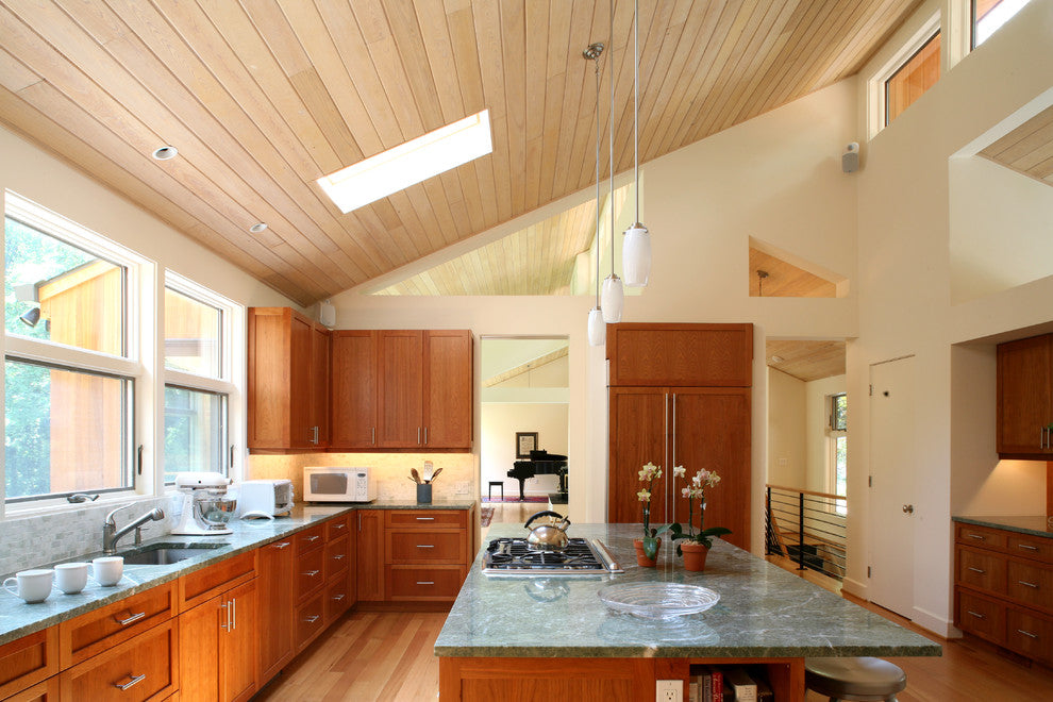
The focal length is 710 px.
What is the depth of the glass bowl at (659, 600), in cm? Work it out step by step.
Edges: (600, 599), (719, 599)
Physical span ≈ 38.0 cm
Span in pixels = 719 − 600 = 119 px
Depth = focal length × physical span / span in pixels = 710 × 38.0 / 119 = 226.7 cm
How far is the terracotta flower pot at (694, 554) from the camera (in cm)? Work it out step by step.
Edges: (694, 541), (694, 572)
Physical span ≈ 12.1 cm
Span in pixels = 572 − 541 = 31 px
Depth = focal length × physical span / span in pixels = 710 × 12.1 / 31 = 277.1 cm
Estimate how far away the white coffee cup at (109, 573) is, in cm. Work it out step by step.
Edges: (92, 570), (123, 570)
Physical span ≈ 10.7 cm
Span in pixels = 123 − 92 = 31 px
Depth = focal length × physical span / span in pixels = 710 × 10.7 / 31 = 245.1 cm
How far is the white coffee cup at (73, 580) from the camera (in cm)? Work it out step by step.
Edges: (55, 577), (88, 577)
Physical span ≈ 10.5 cm
Span in pixels = 88 − 55 = 33 px
Depth = focal length × physical span / span in pixels = 710 × 10.5 / 33 = 225.9 cm
